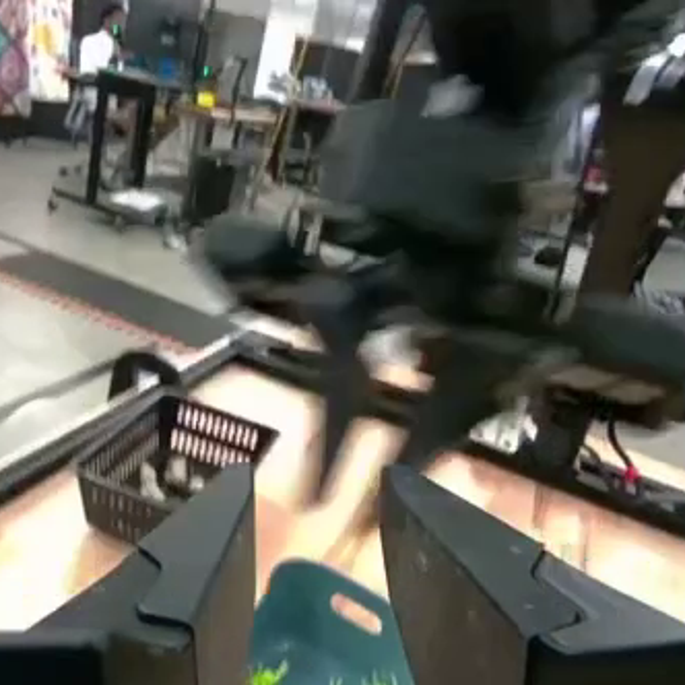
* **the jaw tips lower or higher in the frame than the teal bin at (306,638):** higher
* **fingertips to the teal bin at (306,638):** 334 mm
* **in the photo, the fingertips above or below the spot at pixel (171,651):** above
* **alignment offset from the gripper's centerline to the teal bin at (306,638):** right: 18 mm, down: 236 mm
